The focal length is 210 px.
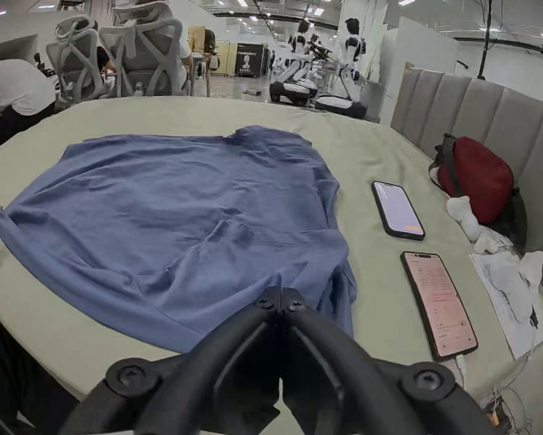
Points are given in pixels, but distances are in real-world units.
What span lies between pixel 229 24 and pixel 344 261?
8.05 metres

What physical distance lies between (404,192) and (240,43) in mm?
7290

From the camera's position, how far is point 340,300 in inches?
8.00

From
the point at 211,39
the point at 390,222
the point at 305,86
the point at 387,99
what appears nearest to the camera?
the point at 390,222

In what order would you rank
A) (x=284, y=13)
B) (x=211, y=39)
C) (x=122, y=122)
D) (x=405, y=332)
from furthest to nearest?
1. (x=284, y=13)
2. (x=211, y=39)
3. (x=122, y=122)
4. (x=405, y=332)

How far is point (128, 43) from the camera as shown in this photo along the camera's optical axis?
676 mm

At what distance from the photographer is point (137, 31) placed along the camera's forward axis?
2.101ft

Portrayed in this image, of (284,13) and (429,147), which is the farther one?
(284,13)

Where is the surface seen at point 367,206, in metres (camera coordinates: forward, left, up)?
(0.360, -0.172, 0.017)

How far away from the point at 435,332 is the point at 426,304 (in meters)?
0.04

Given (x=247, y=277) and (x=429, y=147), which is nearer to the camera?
(x=247, y=277)

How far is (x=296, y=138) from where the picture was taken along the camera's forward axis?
469 millimetres

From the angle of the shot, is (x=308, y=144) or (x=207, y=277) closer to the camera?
(x=207, y=277)

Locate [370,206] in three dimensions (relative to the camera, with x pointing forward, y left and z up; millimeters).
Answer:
(359, -179, 17)

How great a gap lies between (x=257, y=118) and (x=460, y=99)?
733mm

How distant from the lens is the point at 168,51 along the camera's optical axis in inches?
33.17

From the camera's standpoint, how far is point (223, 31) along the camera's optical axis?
509.1 centimetres

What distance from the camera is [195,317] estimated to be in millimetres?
177

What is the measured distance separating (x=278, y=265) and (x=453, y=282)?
25.6 cm

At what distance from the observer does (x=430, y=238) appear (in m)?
0.30

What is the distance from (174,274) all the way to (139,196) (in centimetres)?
16.3

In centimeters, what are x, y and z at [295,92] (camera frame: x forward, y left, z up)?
(313.2, -37.2, 206.9)

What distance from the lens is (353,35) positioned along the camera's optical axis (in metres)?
1.93
